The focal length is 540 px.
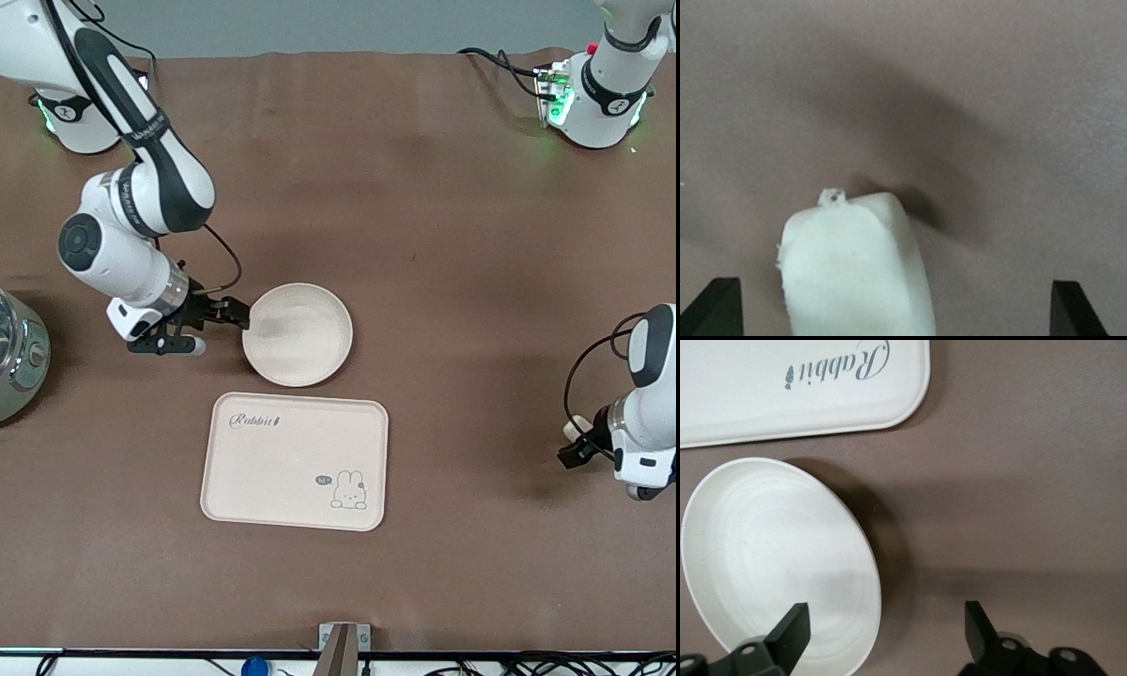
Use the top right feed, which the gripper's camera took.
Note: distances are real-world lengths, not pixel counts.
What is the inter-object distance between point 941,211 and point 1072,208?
42 millimetres

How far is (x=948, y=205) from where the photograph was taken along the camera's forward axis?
0.575ft

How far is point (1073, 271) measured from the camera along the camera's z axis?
182 mm

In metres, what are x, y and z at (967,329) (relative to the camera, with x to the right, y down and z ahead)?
(0.022, 0.055, 0.190)

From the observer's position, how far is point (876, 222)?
146 millimetres

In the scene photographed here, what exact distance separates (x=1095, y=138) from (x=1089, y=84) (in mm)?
18

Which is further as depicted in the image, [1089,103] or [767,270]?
[767,270]

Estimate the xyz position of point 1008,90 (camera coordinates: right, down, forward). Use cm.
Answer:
(3.2, -2.4, 16.2)

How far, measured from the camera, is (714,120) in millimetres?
168

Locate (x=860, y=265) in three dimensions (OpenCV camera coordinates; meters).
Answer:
(-0.011, 0.025, 0.147)

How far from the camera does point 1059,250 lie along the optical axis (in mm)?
179

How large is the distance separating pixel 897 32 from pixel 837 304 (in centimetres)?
7.8

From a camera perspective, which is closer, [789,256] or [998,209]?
[789,256]

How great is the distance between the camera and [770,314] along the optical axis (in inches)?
7.51

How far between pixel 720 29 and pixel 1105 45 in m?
0.115

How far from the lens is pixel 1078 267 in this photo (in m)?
0.181

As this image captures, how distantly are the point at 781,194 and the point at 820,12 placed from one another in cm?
5.9

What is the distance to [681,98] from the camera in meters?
0.166

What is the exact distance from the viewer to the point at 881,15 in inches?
6.12

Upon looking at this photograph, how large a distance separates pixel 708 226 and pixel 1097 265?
0.420 feet
